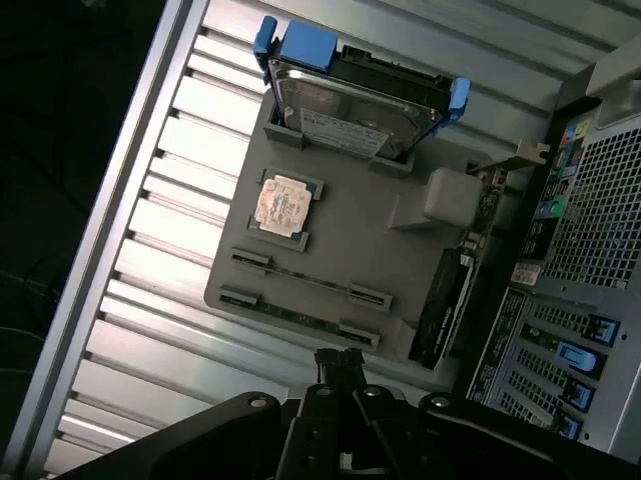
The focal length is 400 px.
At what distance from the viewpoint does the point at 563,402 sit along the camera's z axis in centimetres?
24.1

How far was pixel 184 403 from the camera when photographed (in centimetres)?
36.5

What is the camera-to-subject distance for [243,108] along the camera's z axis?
1.183ft

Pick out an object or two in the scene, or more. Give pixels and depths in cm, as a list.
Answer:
- grey tray [371,249]: 35.7 cm
- thin green ram [311,281]: 34.5 cm

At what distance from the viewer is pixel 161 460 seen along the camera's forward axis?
7.7cm

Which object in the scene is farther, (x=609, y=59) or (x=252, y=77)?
(x=252, y=77)

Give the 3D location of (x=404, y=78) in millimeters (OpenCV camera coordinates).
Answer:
(45, -89, 209)

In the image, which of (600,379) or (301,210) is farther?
(301,210)

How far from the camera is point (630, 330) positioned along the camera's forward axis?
0.21 metres

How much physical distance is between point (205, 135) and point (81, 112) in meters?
1.01

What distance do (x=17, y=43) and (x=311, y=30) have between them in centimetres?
137.2

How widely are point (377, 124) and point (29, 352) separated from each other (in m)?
1.39

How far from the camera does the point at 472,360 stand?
0.36 m

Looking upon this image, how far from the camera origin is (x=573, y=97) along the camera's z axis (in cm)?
32.6

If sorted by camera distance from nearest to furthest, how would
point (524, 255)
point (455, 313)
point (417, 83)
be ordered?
point (417, 83) < point (455, 313) < point (524, 255)

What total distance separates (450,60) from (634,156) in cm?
17.7

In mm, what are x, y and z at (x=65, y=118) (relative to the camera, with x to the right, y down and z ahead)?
(-735, -367, 1130)

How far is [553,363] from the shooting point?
289 millimetres
